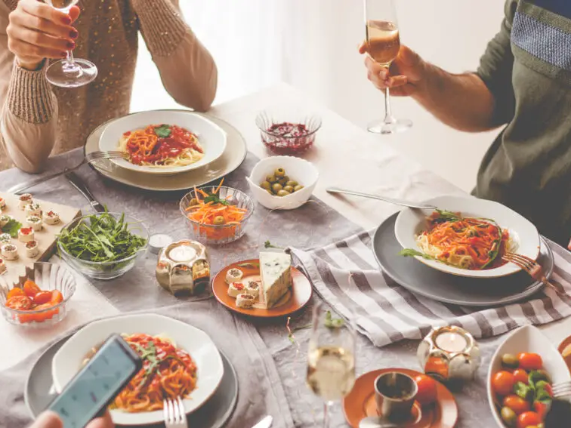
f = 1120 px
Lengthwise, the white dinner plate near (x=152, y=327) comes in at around 0.7 ft.
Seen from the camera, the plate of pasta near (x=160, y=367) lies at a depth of 4.7 ft.
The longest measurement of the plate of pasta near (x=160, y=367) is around 0.7 ft.
